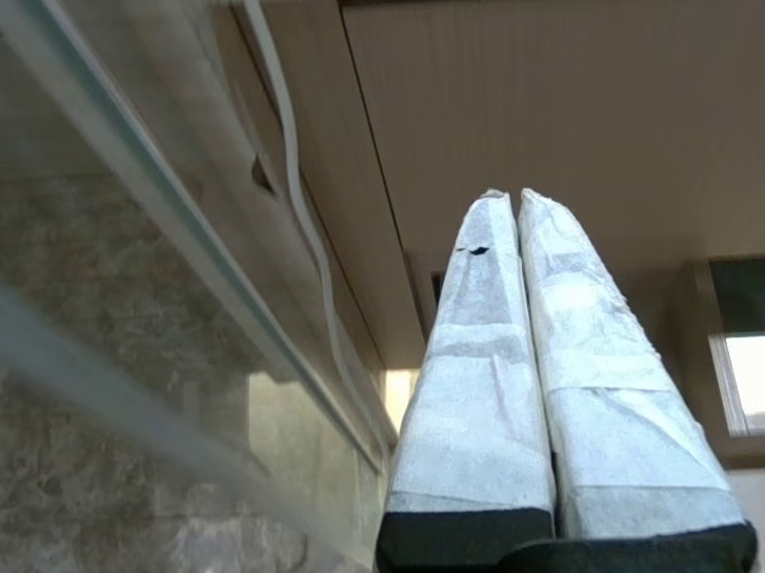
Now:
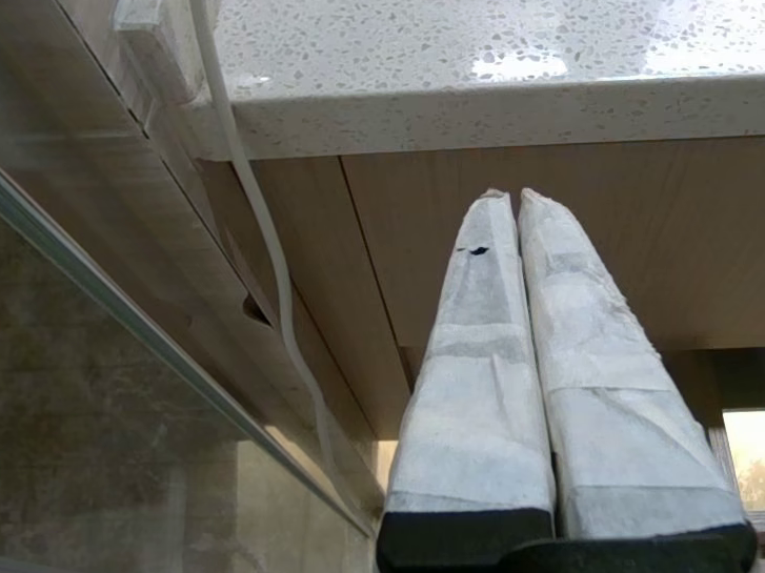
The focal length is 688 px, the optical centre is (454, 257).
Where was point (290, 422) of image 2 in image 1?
[299, 327]
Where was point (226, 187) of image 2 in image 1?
[234, 39]
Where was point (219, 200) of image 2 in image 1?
[227, 48]
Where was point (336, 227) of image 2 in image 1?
[339, 99]
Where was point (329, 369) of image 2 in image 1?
[337, 276]
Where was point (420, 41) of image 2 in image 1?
out of view
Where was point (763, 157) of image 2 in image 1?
[747, 6]
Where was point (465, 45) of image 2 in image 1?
out of view
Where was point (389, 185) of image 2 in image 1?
[390, 45]
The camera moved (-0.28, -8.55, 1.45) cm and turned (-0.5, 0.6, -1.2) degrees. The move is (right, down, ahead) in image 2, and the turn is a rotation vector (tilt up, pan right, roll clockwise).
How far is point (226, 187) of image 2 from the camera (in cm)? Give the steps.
In image 1: (234, 39)
Lens distortion: small
Without the rotation = (234, 39) rotated by (0.5, -0.6, 1.2) degrees = (230, 27)
Parallax in y = 27 - 187 = -160 px
Pixels from centre = 27 - 257 = -230 px
Depth = (focal length * move down - pixels from centre * move ahead) / parallax = (688 * (-8.55) - (-230) * 1.45) / (-160) = (-5882.4 - (-333.5)) / (-160) = -5548.9 / (-160) = 34.7 cm
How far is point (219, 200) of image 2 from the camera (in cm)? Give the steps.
In image 1: (227, 48)
Lens distortion: small
Without the rotation = (227, 48) rotated by (0.5, -0.6, 1.2) degrees = (223, 36)
Parallax in y = 36 - 200 = -164 px
Pixels from centre = 36 - 257 = -221 px
Depth = (focal length * move down - pixels from centre * move ahead) / parallax = (688 * (-8.55) - (-221) * 1.45) / (-164) = (-5882.4 - (-320.45)) / (-164) = -5561.95 / (-164) = 33.9 cm
